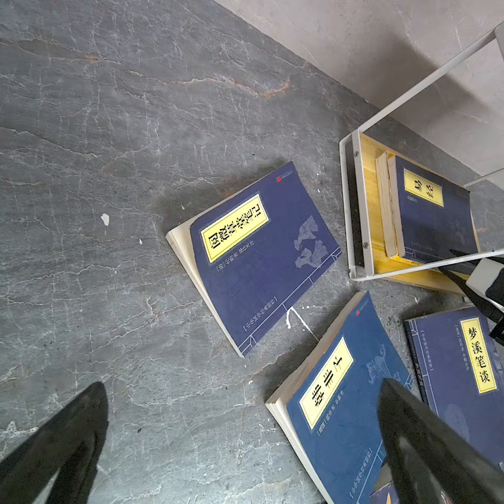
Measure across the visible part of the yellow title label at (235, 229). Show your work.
Physical span: about 3.0 cm
Opposite edges: (225, 215), (242, 240)
Apparent span = sqrt((242 - 225)^2 + (240 - 215)^2) = 30 px
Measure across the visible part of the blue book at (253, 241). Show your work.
Physical span: about 12.7 cm
Opposite edges: (228, 198), (290, 306)
Apparent span = sqrt((290 - 228)^2 + (306 - 198)^2) = 125 px
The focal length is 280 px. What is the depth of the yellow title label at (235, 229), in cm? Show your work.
Depth = focal length * physical span / apparent span = 280 * 3.0 / 30 = 28.0 cm
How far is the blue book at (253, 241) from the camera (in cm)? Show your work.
Depth = focal length * physical span / apparent span = 280 * 12.7 / 125 = 28.4 cm
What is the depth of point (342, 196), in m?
0.41
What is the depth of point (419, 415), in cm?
7.7
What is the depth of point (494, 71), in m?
0.48
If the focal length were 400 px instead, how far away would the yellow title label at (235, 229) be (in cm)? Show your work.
Depth = focal length * physical span / apparent span = 400 * 3.0 / 30 = 40.0 cm
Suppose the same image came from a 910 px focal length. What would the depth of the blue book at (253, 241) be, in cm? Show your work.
Depth = focal length * physical span / apparent span = 910 * 12.7 / 125 = 92.5 cm
